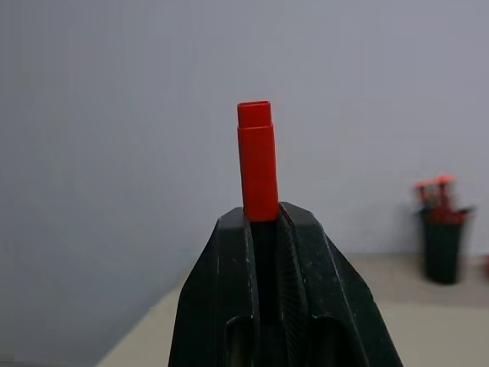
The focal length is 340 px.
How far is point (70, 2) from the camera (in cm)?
79.6
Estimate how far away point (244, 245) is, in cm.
7.2
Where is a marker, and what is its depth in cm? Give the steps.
Position in the image: (256, 160)
Endpoints: (253, 102), (262, 221)
Size in the image = √((262 − 253)² + (221 − 102)²) = 119 px
Actual size ≈ 3.2 cm
Depth = focal length × actual size ÷ size in the image = 340 × 3.2 ÷ 119 = 9.1 cm
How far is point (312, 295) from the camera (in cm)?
6.0
